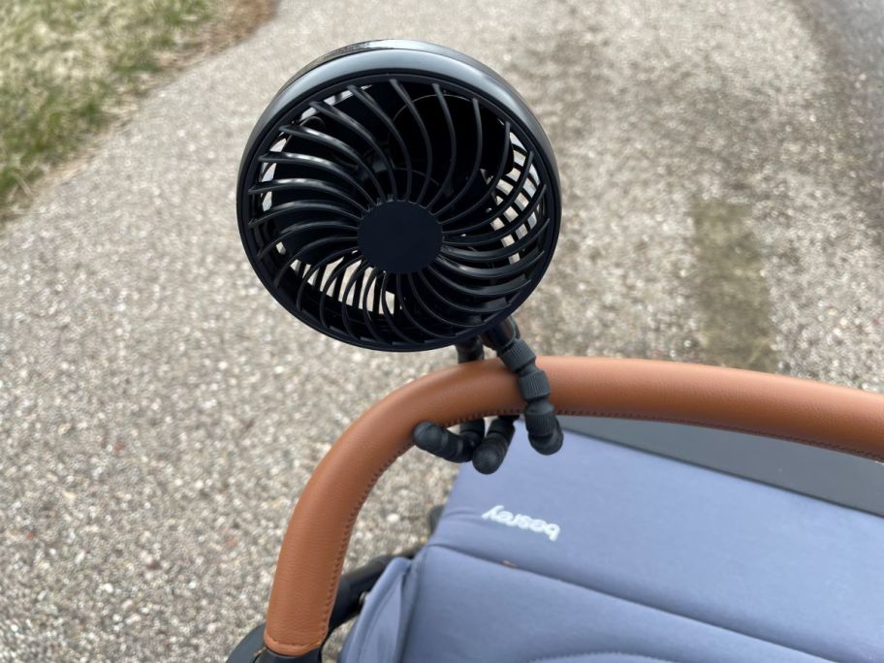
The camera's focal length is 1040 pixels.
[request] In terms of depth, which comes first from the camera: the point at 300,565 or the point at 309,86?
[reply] the point at 309,86
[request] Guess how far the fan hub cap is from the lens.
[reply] 17.3 inches
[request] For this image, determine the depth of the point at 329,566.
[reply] 20.8 inches
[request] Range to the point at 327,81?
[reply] 16.4 inches
